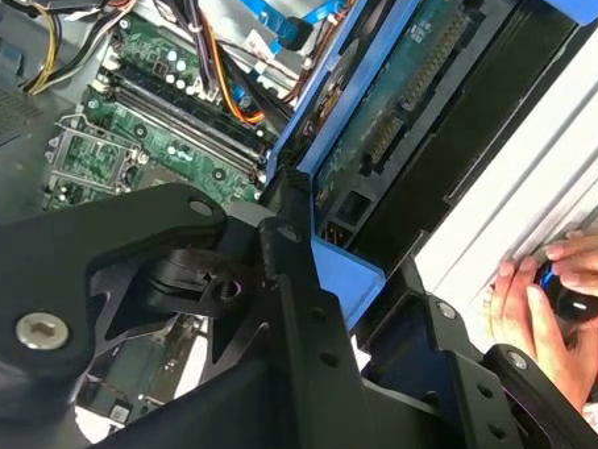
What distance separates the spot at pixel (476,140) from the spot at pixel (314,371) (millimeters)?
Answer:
73
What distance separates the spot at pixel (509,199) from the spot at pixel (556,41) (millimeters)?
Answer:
389
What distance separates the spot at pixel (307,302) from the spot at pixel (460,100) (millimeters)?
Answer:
62
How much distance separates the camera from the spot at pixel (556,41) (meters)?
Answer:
0.112
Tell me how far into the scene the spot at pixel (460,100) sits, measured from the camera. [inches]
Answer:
4.7
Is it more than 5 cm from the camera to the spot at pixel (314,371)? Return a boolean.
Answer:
true
